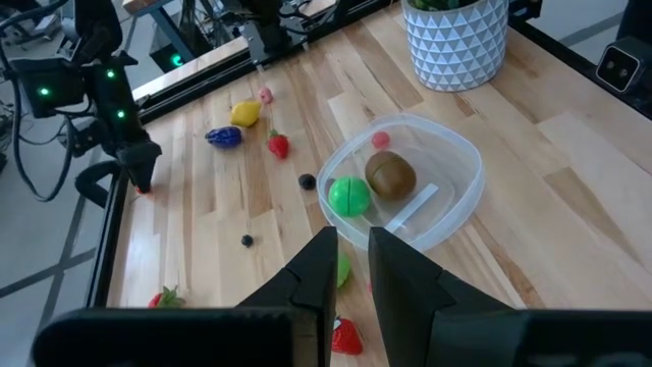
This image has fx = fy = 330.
If I'm looking through this camera, how far away is the point at x=42, y=248 in cm? 203.1 cm.
How far is the point at x=620, y=138 from where the picture was taken in cm? 35.9 cm.
What's the distance from my viewpoint to the point at x=574, y=33 in cm? 163.2 cm.
Tell me how far it is between the point at x=371, y=333 and the point at x=231, y=217. (Unit: cm) 25.9 cm.
Between the point at x=277, y=48 and the point at x=231, y=217, which is further from where the shot was taken? The point at x=277, y=48.
Say which is more distant from the camera: the point at x=371, y=333 or the point at x=370, y=55. The point at x=370, y=55.
What is the direct line distance between the point at x=370, y=55 and the point at x=574, y=33 in cm? 163.6 cm.
